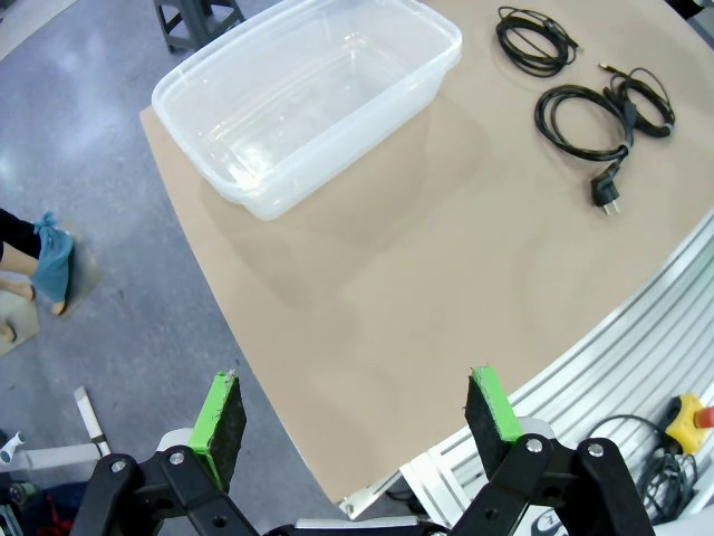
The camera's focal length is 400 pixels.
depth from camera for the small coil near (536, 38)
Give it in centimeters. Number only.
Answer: 55.4
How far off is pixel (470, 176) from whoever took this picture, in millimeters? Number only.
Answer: 479
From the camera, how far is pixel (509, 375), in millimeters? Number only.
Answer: 413
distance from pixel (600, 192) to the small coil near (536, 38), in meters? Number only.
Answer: 0.317
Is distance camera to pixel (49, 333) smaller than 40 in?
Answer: No
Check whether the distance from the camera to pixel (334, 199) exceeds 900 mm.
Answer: No
